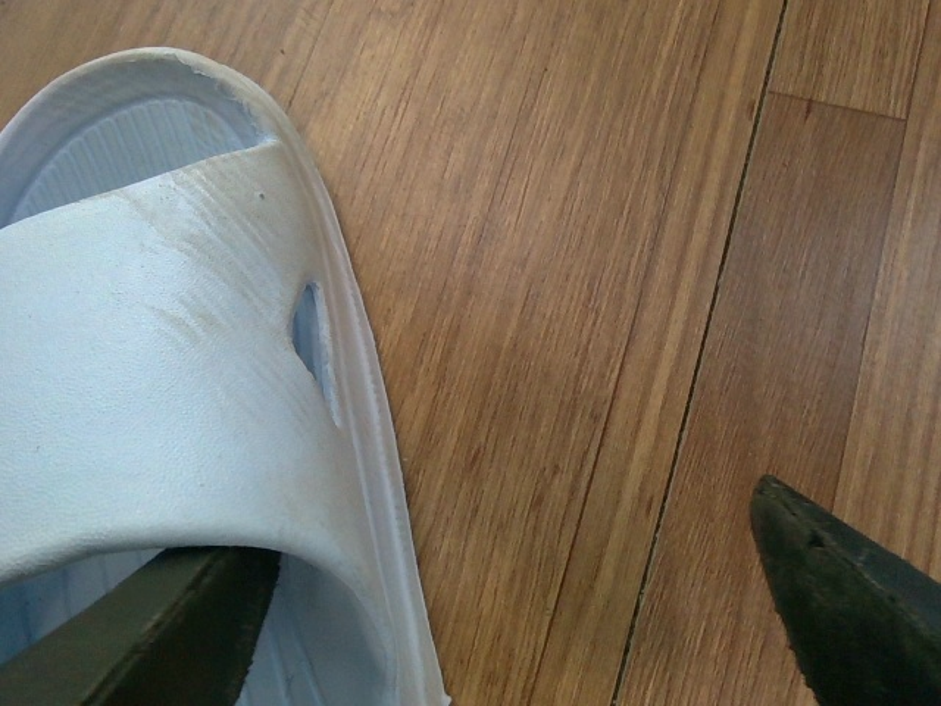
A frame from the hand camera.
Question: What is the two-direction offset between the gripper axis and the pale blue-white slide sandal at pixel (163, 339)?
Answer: 5.2 centimetres to the left and 3.0 centimetres up to line up with the pale blue-white slide sandal at pixel (163, 339).

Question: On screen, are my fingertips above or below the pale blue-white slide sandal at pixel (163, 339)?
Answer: The fingertips appear below the pale blue-white slide sandal at pixel (163, 339) in the photo.

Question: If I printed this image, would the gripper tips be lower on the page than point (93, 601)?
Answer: No.

